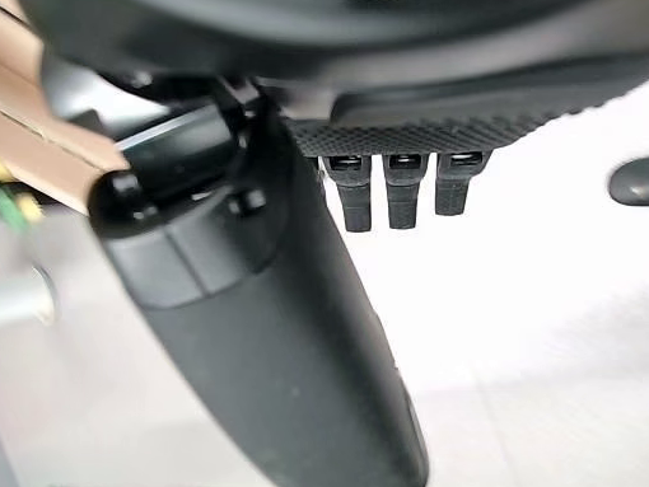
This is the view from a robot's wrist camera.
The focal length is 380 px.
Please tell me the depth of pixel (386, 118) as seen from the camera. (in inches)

Looks like 2.6 inches.

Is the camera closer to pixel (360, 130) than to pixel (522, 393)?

Yes.

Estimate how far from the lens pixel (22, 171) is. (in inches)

Maybe 17.3 inches.

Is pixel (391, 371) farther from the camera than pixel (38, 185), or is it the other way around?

Probably pixel (38, 185).

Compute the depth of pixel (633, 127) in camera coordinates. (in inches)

It's roughly 18.6 inches from the lens.

